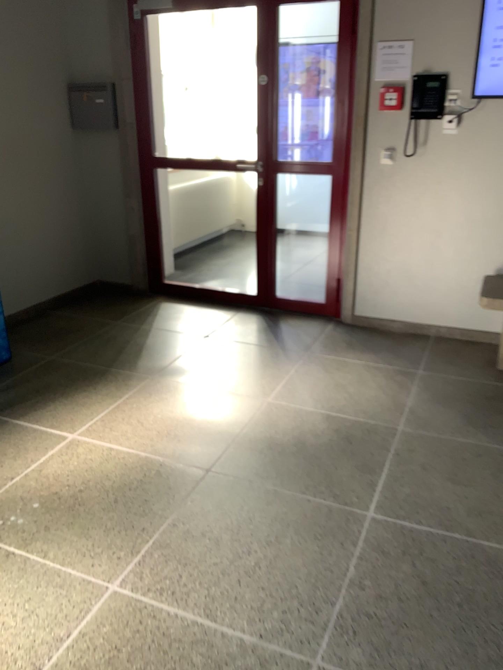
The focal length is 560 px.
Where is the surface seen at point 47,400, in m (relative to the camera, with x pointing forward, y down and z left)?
(3.00, 0.36, 1.09)

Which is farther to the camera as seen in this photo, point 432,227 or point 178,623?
point 432,227

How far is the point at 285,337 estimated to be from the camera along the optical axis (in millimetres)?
3801

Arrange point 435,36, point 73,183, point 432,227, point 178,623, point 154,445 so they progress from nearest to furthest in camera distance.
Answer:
point 178,623, point 154,445, point 435,36, point 432,227, point 73,183

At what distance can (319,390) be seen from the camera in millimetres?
3102

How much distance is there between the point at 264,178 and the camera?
4031 millimetres

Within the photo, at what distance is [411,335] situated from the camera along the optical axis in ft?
12.6

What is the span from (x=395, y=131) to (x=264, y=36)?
3.58 ft

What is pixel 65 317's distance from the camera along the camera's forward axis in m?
4.22

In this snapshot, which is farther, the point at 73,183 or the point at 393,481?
the point at 73,183

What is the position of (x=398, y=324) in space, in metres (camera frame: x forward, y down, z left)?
(3.91, -0.06, -1.01)

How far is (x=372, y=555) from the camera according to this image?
1960 mm

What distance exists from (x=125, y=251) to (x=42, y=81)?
1386 mm

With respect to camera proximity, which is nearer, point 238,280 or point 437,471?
point 437,471

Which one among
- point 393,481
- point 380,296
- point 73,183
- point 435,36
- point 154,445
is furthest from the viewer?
point 73,183

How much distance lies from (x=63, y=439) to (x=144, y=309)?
1853 mm

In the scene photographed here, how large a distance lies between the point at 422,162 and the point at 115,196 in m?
2.40

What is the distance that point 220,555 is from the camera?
1.97 m

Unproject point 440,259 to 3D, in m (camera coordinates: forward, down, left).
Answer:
(3.67, -0.48, -1.22)

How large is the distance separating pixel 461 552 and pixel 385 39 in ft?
9.48

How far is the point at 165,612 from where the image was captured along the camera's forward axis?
1744 mm

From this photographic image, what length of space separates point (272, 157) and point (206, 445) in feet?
7.42

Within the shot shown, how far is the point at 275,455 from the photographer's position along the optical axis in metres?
2.52
